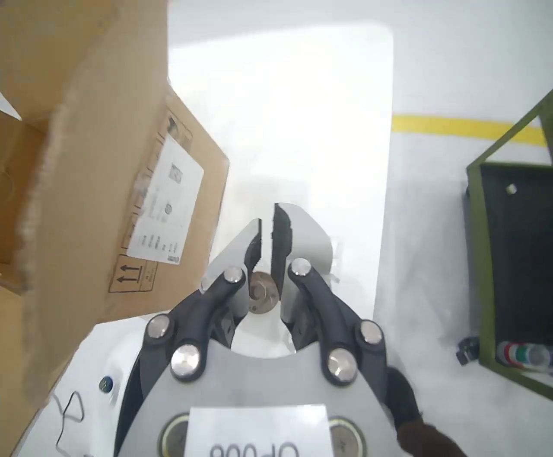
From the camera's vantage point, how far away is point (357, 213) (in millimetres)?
281

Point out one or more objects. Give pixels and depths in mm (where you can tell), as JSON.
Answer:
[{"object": "white label", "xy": [166, 207], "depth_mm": 228}, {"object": "small round metal ring", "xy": [259, 294]}, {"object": "green bin", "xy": [496, 268]}]

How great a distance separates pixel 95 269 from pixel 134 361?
2.149ft

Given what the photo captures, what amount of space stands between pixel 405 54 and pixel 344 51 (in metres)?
1.104

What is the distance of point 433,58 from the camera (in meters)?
0.978

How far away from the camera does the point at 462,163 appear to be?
0.817 meters

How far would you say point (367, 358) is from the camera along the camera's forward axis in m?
0.063

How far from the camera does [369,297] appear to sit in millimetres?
253

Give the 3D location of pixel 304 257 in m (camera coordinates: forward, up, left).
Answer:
(0.100, -0.016, -0.018)

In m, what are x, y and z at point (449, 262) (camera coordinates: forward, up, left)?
(0.738, -0.149, -0.699)

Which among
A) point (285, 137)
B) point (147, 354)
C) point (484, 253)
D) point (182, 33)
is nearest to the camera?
point (147, 354)

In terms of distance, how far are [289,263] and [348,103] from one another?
1.097 feet

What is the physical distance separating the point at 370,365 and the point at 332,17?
72.01 inches

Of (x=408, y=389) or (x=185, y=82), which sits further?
(x=408, y=389)

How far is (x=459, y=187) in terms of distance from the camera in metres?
0.795

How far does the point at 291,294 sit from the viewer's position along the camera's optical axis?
8.9 cm

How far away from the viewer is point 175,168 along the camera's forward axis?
9.18 inches

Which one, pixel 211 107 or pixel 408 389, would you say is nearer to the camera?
pixel 211 107
